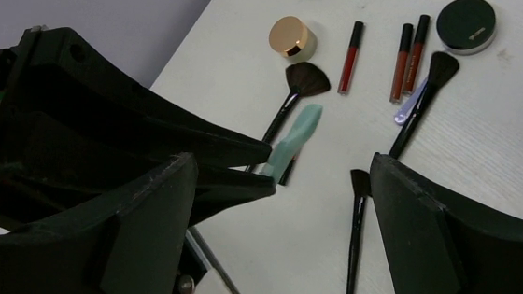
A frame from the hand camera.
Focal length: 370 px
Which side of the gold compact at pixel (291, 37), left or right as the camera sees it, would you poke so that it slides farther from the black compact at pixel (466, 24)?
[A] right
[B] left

A

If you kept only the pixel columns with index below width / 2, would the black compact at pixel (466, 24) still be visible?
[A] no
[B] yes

A

